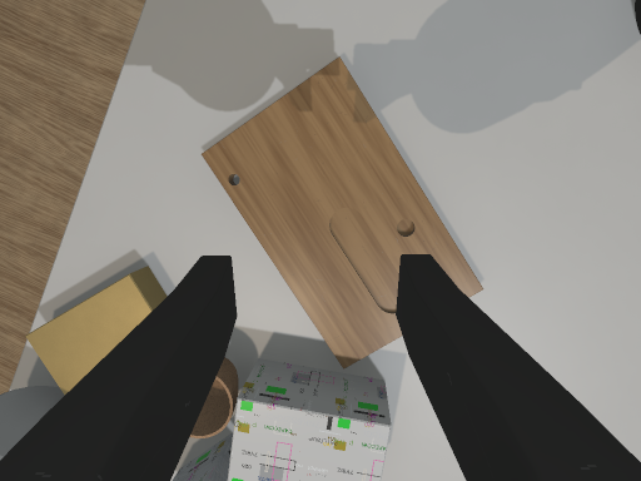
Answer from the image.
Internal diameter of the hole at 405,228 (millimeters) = 12
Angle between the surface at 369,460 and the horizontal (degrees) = 0
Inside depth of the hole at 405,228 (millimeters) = 6
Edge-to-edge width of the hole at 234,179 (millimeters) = 8
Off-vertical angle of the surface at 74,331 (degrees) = 90
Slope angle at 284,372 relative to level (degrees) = 90
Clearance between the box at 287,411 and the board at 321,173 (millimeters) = 8
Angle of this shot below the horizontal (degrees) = 80
